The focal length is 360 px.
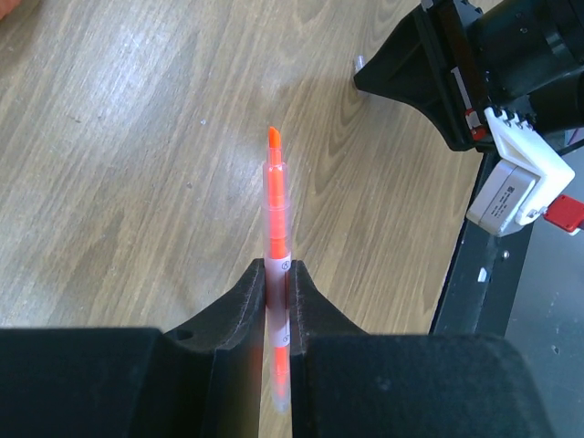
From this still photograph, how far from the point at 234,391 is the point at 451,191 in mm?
370

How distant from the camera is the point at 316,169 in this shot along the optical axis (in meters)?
0.297

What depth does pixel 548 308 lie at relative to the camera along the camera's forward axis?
491 mm

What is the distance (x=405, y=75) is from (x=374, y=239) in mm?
143

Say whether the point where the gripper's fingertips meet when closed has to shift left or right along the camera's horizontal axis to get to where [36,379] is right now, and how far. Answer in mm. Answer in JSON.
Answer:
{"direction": "left", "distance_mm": 16}

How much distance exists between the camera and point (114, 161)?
22.3 centimetres

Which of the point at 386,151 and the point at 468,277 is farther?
the point at 468,277

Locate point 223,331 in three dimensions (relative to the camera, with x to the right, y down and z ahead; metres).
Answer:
(-0.015, 0.023, 0.076)

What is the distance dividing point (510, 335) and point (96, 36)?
0.523 meters

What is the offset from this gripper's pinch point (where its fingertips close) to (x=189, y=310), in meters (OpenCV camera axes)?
(-0.067, 0.042, 0.100)

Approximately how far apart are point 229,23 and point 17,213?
0.186m

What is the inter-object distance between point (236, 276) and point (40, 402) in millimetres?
239

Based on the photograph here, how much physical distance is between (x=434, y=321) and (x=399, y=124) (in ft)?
0.686

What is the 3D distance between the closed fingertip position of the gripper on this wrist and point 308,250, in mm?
148

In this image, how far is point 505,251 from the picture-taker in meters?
0.431

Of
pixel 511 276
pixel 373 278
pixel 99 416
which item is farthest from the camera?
pixel 511 276

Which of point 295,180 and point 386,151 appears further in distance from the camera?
point 386,151

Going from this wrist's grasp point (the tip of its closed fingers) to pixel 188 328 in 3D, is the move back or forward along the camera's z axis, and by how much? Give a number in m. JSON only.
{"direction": "back", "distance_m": 0.069}

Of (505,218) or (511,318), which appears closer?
(505,218)

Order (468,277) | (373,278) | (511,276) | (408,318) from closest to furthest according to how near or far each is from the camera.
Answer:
(373,278)
(408,318)
(468,277)
(511,276)

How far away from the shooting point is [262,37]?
270mm

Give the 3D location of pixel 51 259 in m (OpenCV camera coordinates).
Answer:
(-0.143, 0.021, 0.209)

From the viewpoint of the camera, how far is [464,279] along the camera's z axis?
0.399m

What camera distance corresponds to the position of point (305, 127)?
0.954ft

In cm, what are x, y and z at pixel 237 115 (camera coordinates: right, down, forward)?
(-4.2, -7.9, 26.2)

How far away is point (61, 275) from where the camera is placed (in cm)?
21.1

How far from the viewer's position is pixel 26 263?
0.665ft
